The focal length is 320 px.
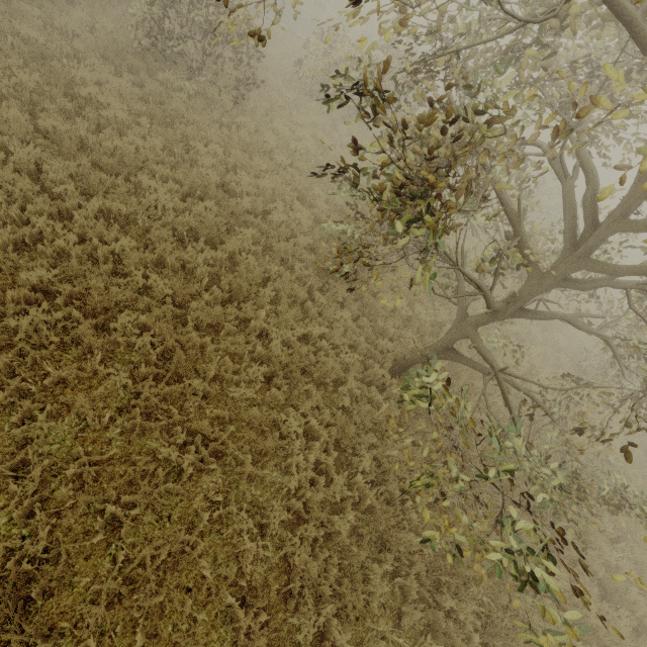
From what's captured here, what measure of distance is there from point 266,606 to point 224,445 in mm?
2236

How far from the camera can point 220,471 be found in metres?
5.10

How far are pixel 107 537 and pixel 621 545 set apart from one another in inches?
424

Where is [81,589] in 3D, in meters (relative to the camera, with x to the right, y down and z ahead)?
(-2.83, 3.12, 3.79)

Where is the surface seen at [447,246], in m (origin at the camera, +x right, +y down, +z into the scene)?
(2.78, -1.74, 7.26)

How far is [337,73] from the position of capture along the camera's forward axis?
13.2ft

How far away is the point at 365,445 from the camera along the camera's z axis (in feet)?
20.3

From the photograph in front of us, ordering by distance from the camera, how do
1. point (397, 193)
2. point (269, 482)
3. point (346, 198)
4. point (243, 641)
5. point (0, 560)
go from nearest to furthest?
1. point (397, 193)
2. point (0, 560)
3. point (243, 641)
4. point (269, 482)
5. point (346, 198)

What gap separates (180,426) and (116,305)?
252cm

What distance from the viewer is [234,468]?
199 inches

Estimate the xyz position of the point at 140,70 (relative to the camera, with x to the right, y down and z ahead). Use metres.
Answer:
(-5.57, -7.69, 9.83)

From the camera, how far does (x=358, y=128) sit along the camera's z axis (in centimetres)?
1469

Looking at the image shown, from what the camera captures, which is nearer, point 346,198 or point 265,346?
point 265,346

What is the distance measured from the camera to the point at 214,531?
4645 millimetres

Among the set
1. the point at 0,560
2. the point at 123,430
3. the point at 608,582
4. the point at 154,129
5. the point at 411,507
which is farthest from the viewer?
the point at 154,129

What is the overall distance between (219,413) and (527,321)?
10942mm

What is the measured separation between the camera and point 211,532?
4.62m

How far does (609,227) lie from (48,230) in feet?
28.3

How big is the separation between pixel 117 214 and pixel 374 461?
7.07 m

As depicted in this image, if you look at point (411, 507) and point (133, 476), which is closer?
point (133, 476)

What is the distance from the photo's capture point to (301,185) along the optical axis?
10164 mm

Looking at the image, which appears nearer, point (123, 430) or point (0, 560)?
point (0, 560)

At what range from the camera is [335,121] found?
574 inches
